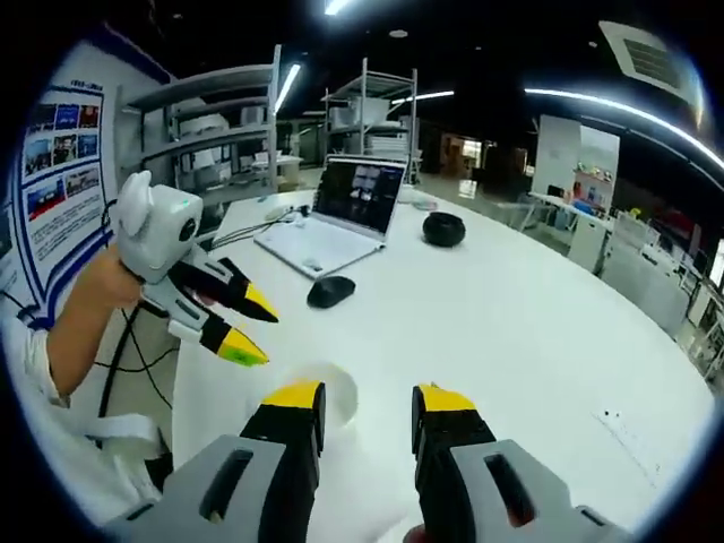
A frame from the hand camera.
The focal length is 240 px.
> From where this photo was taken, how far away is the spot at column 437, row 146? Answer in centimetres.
about 513 cm
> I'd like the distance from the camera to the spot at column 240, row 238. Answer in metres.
about 0.73 m
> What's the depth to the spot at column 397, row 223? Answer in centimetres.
about 87 cm
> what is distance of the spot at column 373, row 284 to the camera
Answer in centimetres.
about 51 cm
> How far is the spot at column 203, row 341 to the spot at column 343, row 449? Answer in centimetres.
about 19 cm
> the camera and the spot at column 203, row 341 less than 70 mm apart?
no
